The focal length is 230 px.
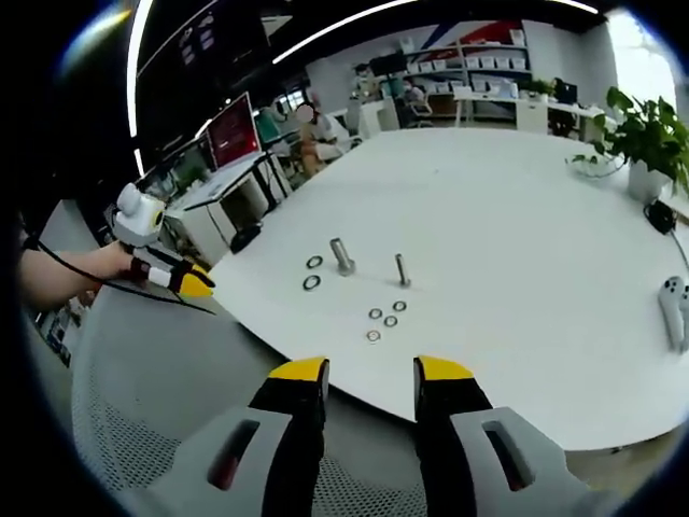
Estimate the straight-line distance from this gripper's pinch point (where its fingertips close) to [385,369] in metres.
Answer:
0.146

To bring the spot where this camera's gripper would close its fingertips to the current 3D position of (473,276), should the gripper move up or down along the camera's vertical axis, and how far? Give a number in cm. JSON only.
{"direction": "up", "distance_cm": 2.9}

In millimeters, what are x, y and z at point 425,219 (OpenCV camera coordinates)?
(131, -80, 444)

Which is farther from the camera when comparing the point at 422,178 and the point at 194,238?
the point at 194,238

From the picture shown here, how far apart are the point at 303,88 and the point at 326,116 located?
136.87 inches

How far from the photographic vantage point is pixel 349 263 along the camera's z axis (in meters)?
0.381

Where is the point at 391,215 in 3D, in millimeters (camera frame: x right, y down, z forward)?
(65, -93, 486)

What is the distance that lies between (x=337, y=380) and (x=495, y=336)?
0.204 meters

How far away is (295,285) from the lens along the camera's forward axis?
40.9 centimetres

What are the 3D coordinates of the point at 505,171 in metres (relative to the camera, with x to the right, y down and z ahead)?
(0.404, -0.244, 0.512)

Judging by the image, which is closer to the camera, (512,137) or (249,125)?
(249,125)

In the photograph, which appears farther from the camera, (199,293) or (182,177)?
(182,177)

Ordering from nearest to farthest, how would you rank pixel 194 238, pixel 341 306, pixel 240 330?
pixel 341 306, pixel 240 330, pixel 194 238

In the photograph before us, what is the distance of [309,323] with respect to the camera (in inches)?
13.14

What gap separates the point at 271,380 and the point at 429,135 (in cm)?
111.8

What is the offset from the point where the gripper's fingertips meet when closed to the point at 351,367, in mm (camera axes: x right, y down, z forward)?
(-24, 81, 135)

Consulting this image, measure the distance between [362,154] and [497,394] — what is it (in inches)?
37.52

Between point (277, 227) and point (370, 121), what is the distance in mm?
3360

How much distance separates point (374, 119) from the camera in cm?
322.4

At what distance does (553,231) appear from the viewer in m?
0.314

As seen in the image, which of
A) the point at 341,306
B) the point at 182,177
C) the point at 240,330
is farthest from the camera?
the point at 182,177

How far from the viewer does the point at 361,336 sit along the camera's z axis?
0.294 metres

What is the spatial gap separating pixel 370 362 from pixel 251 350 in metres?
0.209

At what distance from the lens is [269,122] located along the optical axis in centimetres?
185.5

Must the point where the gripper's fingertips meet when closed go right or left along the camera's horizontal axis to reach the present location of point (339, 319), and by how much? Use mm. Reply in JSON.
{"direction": "left", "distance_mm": 43}

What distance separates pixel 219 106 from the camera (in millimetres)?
3444

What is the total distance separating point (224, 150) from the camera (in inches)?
29.42
